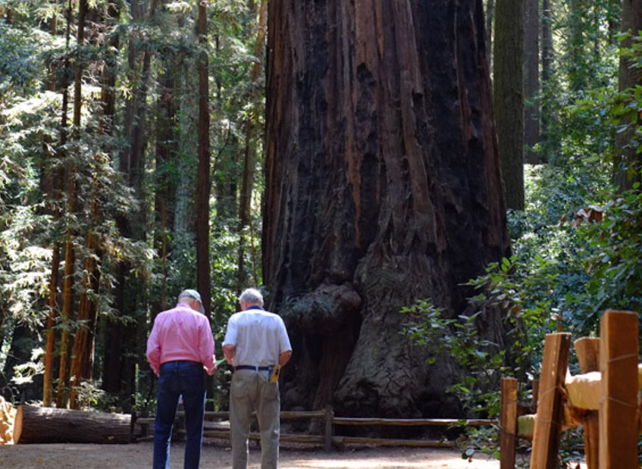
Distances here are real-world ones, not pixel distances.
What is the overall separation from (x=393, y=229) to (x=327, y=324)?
1.86 meters

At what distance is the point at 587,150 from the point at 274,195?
9615 mm

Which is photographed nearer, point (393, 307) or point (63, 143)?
point (393, 307)

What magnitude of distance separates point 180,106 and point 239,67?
4619 millimetres

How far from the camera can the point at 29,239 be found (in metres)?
25.0

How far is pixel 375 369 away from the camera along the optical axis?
47.8 feet

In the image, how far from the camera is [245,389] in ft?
29.5

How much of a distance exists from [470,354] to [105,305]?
1690cm

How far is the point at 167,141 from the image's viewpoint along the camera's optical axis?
32.1 metres

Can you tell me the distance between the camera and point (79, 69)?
69.9 ft

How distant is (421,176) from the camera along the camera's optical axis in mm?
15492

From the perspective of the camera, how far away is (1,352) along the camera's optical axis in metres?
31.6

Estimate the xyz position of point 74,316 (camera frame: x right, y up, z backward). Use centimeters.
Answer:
(-693, -230, -2691)

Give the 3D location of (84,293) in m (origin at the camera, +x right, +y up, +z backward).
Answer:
(-5.62, -1.41, -22.76)

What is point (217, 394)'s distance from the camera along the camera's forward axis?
109ft

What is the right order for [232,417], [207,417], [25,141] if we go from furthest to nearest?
[25,141]
[207,417]
[232,417]

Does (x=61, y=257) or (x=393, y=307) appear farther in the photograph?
(x=61, y=257)

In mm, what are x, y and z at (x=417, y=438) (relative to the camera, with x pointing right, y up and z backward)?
(1468, -3109, -14541)

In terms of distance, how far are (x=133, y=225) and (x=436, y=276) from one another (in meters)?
15.3

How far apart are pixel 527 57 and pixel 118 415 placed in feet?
98.1

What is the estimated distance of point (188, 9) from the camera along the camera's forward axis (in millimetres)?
28384

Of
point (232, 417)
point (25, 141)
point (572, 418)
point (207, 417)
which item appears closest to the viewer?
point (572, 418)
